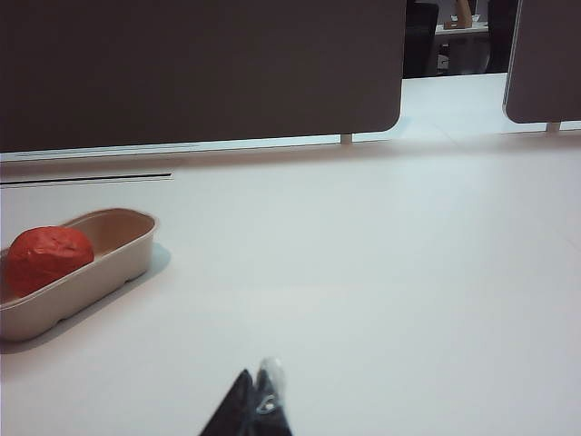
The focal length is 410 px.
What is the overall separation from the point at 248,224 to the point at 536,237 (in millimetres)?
339

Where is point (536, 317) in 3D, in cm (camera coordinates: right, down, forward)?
(20.3, 8.5, 34.9)

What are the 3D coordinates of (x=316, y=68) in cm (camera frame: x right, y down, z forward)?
(3.7, -26.6, 74.3)

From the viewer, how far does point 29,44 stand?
718 millimetres

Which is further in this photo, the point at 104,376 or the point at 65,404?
the point at 104,376

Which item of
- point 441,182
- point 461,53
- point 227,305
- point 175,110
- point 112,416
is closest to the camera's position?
point 112,416

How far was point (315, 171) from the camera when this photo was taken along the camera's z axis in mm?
696

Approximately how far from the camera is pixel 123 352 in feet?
1.11

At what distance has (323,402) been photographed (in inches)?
11.20

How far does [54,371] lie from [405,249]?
0.35m

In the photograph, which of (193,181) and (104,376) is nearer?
(104,376)

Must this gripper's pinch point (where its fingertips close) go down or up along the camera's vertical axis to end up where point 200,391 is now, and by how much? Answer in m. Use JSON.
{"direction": "down", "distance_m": 0.089}

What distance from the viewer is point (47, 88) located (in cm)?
75.7

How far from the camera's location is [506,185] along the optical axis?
59.7 centimetres

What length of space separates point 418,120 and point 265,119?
0.38 metres

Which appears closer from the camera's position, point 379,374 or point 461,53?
point 379,374

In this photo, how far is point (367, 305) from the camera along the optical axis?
0.38 m

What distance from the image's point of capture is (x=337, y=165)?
714 millimetres

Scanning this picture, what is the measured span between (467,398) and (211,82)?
655mm

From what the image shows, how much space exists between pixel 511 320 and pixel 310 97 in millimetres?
543

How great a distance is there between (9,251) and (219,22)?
0.51m

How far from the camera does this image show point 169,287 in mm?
417

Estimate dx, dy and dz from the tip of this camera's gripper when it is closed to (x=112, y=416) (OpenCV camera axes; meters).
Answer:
(-0.117, 0.100, 0.188)

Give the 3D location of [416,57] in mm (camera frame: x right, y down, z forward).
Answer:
(556, -734, 1915)

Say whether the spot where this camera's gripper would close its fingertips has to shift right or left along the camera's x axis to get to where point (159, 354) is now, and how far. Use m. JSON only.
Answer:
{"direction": "left", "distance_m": 0.101}

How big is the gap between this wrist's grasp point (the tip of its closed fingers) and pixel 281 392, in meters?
0.22

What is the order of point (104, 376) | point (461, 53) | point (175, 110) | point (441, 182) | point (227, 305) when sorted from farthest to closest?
point (461, 53) > point (175, 110) > point (441, 182) > point (227, 305) > point (104, 376)
